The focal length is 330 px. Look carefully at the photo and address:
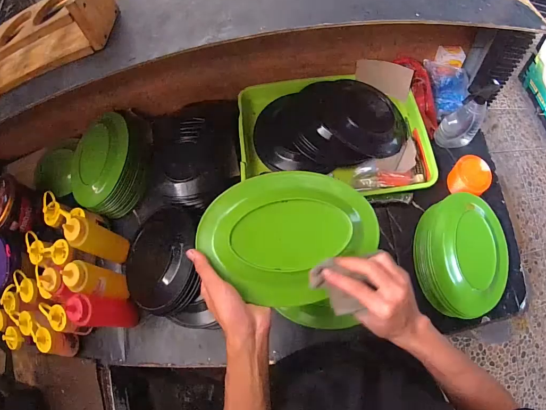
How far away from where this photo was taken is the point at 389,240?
24.79 inches

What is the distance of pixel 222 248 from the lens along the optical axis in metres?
0.405

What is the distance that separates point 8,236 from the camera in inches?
22.61

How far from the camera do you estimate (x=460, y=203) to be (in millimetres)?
573

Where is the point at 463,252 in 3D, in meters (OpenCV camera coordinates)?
(0.347, 0.087, 0.522)

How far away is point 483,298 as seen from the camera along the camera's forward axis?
1.635 ft

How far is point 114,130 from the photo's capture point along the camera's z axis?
0.672m

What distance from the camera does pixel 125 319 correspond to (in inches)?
24.58

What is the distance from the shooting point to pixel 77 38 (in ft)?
1.306

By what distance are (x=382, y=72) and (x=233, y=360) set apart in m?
0.826

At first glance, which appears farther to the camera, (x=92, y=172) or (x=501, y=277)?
(x=92, y=172)

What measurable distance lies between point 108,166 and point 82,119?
0.601 ft

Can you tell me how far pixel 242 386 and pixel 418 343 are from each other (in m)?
0.236

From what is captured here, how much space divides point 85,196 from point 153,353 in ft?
1.216

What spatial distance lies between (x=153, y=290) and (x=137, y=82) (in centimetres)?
45.9

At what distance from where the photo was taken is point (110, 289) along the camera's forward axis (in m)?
0.572

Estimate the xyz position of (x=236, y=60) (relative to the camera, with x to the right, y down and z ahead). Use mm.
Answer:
(-79, -296, 626)

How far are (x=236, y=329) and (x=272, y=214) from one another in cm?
14.7

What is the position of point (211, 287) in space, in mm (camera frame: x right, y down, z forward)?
(-76, 99, 383)
